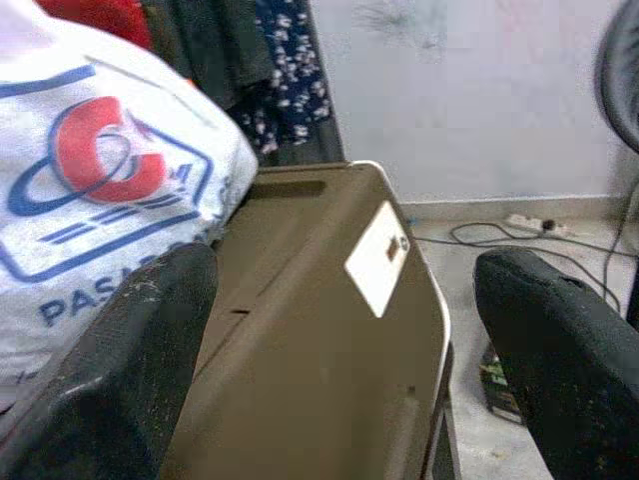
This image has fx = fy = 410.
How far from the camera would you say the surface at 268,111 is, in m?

Depth: 0.923 metres.

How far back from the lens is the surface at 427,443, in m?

It's 0.319 metres away.

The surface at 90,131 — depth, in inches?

Depth: 8.6 inches.

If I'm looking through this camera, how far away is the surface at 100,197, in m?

I'd estimate 0.230 metres.

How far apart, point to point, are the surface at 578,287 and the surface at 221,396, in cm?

roughly 14.9 centimetres

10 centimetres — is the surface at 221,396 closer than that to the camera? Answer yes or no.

No

